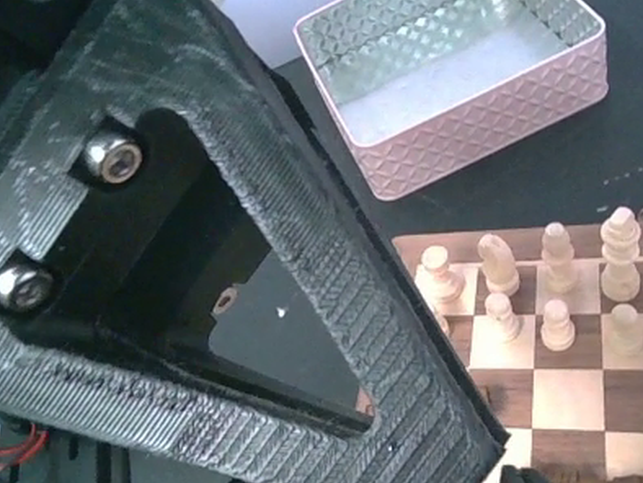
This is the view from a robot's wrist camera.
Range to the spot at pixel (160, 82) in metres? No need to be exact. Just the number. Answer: 0.08
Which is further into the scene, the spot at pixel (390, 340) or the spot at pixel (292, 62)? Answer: spot at pixel (292, 62)
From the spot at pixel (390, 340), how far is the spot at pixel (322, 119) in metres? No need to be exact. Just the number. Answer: 0.44
